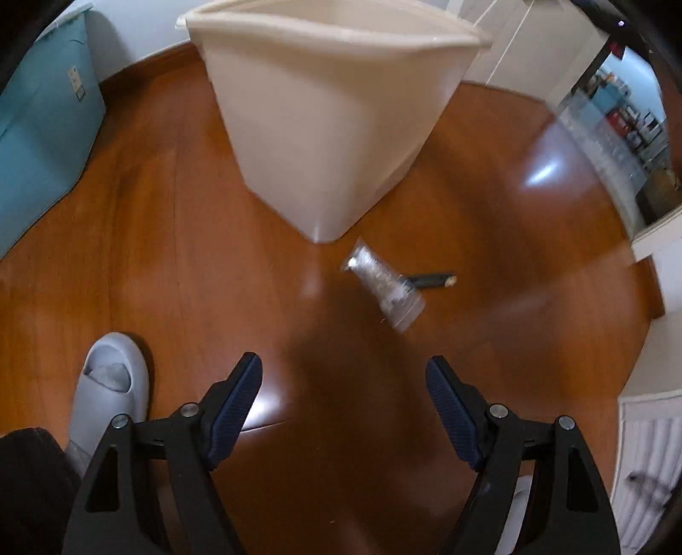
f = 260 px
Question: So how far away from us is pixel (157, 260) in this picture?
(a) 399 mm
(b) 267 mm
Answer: b

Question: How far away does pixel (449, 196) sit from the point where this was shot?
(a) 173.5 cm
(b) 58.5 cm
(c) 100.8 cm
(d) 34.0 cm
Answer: d

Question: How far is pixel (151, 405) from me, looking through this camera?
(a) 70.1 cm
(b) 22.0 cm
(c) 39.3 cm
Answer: b

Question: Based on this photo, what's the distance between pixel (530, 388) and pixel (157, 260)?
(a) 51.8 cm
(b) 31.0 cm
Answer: a

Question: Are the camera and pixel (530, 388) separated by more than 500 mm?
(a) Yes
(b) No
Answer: b

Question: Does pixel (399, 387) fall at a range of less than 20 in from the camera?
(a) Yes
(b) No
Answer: a

